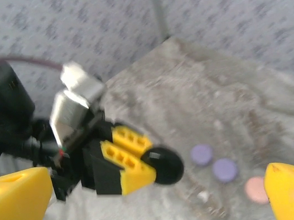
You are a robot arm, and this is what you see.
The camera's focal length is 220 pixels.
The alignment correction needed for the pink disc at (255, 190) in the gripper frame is 18.4 cm to the right and 26.0 cm down.
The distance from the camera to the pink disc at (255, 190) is 39.8 cm.
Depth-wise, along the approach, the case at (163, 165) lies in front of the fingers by 10.3 cm.
